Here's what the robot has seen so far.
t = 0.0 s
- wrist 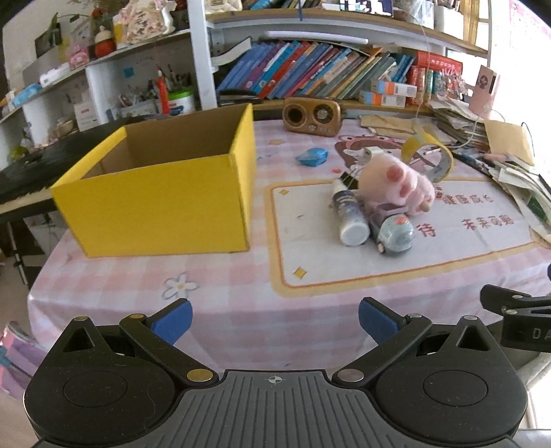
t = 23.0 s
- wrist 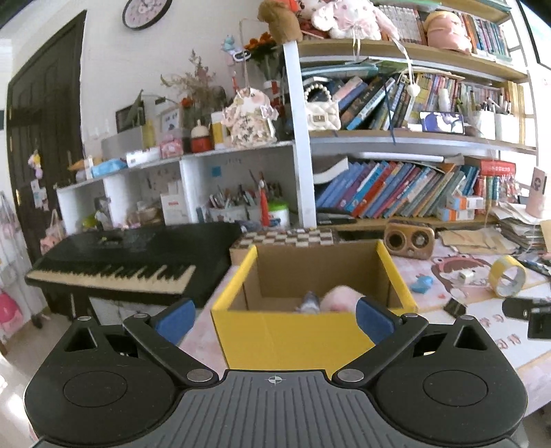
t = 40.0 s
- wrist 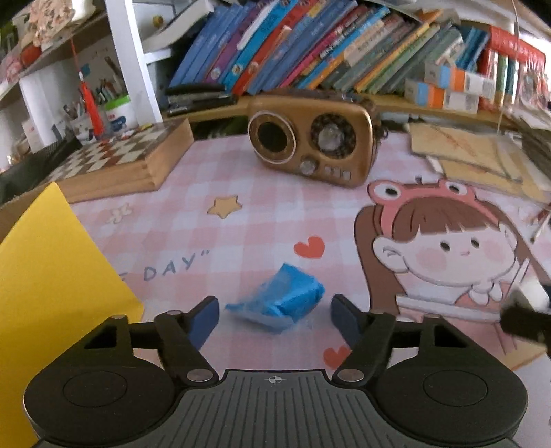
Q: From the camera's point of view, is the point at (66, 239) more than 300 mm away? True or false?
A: false
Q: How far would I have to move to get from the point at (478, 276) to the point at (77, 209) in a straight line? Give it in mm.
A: 487 mm
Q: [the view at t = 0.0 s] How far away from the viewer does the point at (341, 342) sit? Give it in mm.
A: 274 mm
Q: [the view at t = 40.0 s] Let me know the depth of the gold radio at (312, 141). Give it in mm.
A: 235 mm
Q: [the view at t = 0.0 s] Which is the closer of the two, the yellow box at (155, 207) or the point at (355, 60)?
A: the yellow box at (155, 207)
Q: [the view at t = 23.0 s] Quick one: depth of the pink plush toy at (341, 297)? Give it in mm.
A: 353 mm
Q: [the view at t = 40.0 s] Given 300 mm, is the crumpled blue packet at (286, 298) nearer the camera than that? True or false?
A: true
